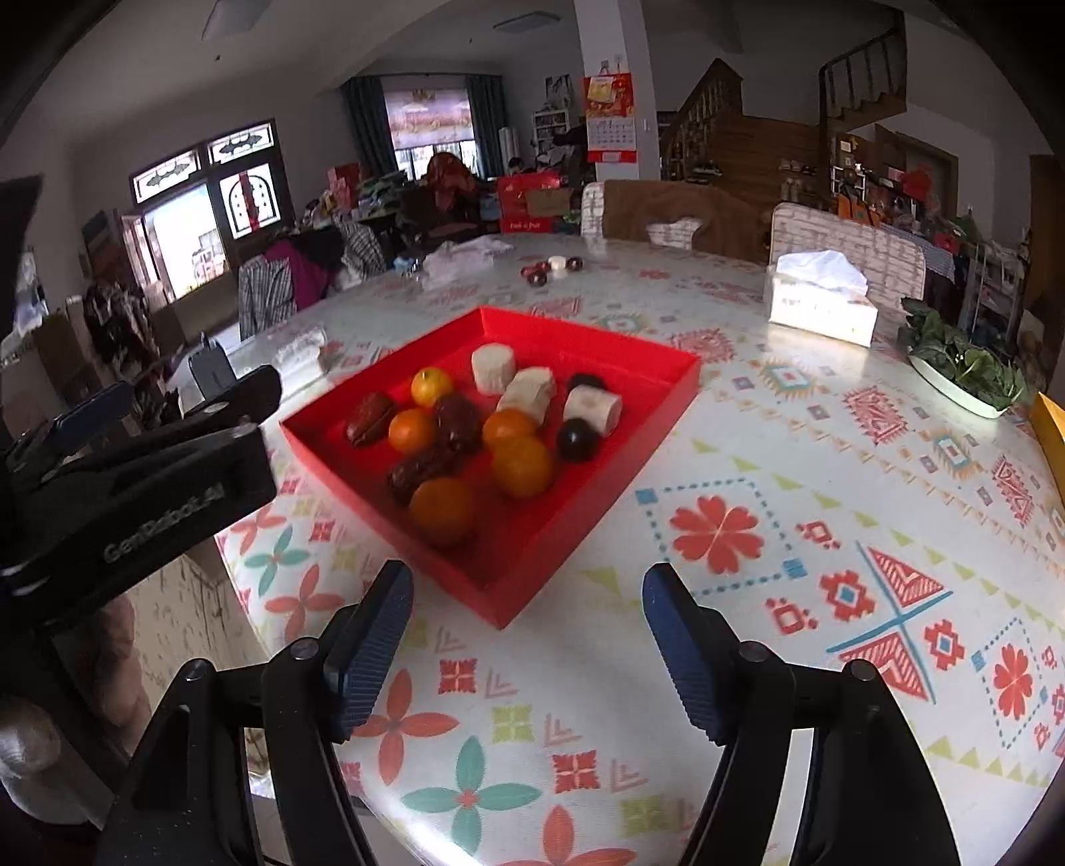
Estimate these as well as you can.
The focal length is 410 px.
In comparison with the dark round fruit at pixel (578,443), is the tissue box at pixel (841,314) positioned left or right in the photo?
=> right
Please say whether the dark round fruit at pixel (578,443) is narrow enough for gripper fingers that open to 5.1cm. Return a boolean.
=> true
